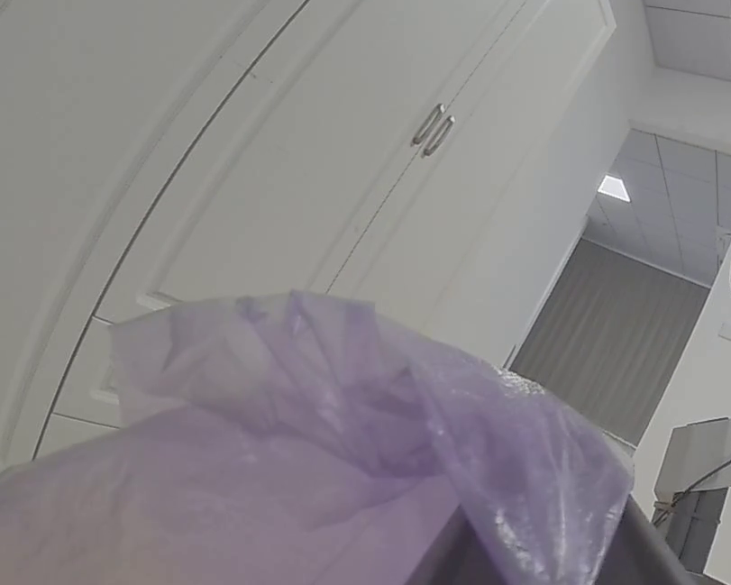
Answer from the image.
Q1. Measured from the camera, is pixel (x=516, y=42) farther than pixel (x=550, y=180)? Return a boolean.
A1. False

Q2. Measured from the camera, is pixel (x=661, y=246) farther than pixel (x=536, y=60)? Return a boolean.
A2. True

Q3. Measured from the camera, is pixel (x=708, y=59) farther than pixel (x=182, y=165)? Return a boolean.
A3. True

